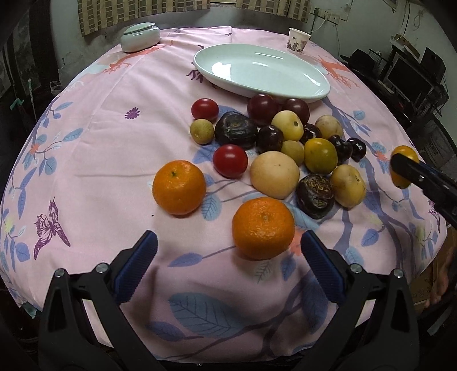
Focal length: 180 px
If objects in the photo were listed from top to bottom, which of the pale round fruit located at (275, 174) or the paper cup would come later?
The pale round fruit
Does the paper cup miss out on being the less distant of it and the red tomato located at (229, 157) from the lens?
Yes
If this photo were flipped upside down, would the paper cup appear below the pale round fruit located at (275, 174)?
Yes
